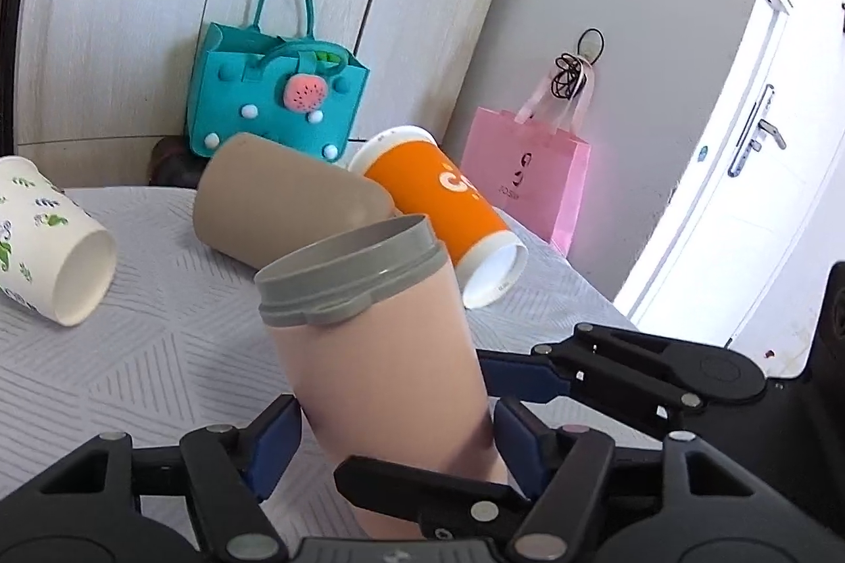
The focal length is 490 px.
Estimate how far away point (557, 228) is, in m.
0.939
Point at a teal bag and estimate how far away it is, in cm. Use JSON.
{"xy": [271, 83], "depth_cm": 73.1}
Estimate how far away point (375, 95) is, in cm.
109.4
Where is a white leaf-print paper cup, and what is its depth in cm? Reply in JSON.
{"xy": [29, 244], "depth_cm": 17.7}
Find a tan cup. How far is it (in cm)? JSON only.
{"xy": [282, 207], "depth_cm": 26.1}
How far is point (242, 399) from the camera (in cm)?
21.5
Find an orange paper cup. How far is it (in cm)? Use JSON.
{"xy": [447, 209], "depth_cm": 32.7}
